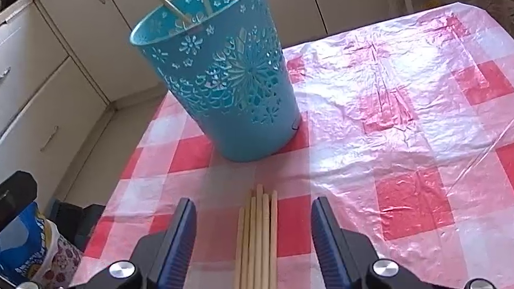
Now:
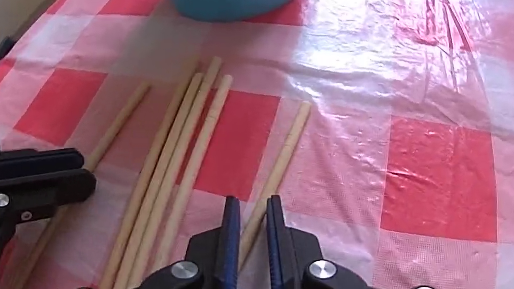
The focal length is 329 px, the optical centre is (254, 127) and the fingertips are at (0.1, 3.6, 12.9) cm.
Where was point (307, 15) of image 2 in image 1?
[310, 139]
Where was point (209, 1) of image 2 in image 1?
[248, 149]
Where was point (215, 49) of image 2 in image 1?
[261, 178]
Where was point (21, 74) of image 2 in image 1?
[126, 225]
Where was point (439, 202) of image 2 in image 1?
[413, 216]
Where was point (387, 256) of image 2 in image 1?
[393, 252]
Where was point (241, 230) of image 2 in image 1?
[311, 268]
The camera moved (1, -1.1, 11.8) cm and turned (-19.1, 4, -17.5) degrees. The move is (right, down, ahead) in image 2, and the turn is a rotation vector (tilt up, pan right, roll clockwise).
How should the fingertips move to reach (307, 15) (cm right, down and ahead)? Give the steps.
Same point in image 1: (310, 139)
Lens distortion: too large to triangulate
Estimated depth ≈ 19.6 cm
Right of the camera ≈ 3.4 cm
Down from the camera ≈ -7.0 cm
From the fingertips = (right, down, depth) − fingertips = (3.4, -7.0, 19.6) − (0.1, 3.6, 12.9) = (3.3, -10.6, 6.7) cm
Between the fingers? no
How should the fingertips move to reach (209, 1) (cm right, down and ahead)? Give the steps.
Same point in image 1: (248, 149)
Lens distortion: too large to triangulate
Estimated depth ≈ 19.2 cm
Right of the camera ≈ -2.8 cm
Down from the camera ≈ -7.8 cm
From the fingertips = (right, down, depth) − fingertips = (-2.8, -7.8, 19.2) − (0.1, 3.6, 12.9) = (-2.9, -11.4, 6.3) cm
Between the fingers? no
